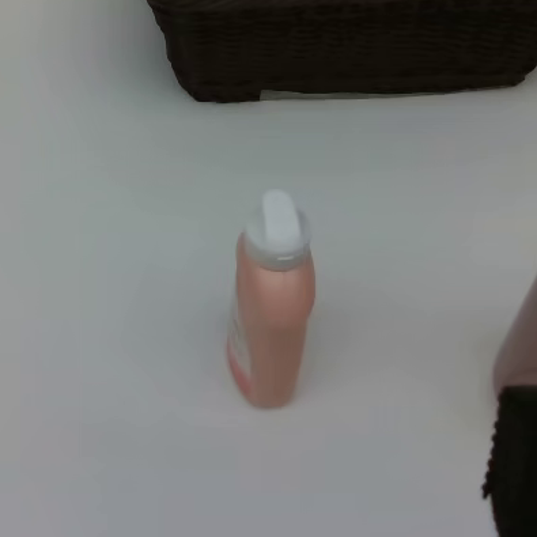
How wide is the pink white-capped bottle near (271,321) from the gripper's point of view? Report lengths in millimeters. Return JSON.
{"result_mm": 35}
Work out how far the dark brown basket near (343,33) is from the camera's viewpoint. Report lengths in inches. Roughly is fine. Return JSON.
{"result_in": 19}
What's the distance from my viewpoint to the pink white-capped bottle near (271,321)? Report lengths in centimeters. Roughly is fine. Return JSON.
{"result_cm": 35}
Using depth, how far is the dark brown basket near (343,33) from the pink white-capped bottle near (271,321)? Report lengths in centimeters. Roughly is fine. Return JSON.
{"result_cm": 21}
